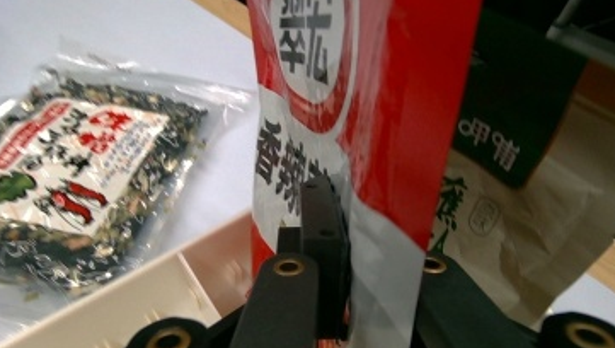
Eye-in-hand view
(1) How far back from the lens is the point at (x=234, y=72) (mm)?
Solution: 385 mm
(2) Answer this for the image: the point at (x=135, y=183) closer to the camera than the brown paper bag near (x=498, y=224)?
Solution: No
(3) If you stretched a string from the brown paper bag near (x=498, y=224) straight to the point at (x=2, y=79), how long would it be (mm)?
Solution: 417 mm
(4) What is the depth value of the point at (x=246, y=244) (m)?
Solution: 0.215 m
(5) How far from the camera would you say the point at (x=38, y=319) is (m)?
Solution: 0.190 m
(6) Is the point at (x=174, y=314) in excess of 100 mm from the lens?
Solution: Yes
